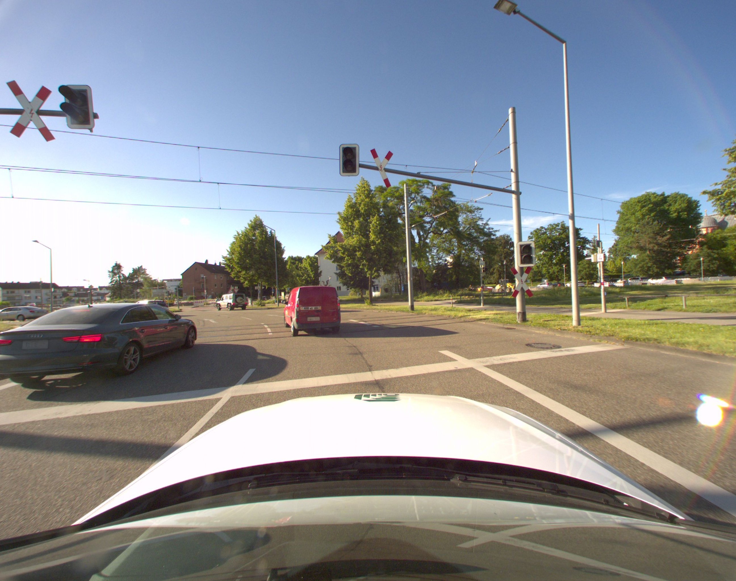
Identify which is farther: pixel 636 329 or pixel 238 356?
pixel 636 329

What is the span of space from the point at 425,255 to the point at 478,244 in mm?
10386

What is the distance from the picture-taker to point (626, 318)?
33.7 feet

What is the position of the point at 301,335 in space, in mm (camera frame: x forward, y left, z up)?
(9639, 2522, -1622)

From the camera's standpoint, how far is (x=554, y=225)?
6971cm

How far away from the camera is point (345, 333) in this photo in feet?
32.4

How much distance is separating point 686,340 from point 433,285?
36.2 meters

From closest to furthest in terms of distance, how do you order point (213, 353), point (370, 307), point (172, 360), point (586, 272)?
point (172, 360), point (213, 353), point (370, 307), point (586, 272)

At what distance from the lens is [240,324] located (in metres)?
14.3

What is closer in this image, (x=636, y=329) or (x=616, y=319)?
(x=636, y=329)

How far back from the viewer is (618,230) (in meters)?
76.8

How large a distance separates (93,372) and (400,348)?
5.99 m

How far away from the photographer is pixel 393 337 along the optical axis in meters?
8.88

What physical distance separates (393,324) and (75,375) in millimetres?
9457

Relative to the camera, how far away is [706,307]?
39.3ft

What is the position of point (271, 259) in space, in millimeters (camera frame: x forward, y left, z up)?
(35958, 13297, 3823)

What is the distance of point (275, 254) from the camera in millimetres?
36482

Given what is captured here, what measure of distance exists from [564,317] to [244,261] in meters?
33.9

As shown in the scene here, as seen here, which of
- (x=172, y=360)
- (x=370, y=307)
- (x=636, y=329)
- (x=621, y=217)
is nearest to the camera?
(x=172, y=360)

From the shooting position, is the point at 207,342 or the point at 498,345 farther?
the point at 207,342

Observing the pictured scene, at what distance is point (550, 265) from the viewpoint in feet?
230

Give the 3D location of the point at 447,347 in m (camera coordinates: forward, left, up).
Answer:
(7.00, -1.89, -1.46)

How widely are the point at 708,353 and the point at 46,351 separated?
38.0 feet
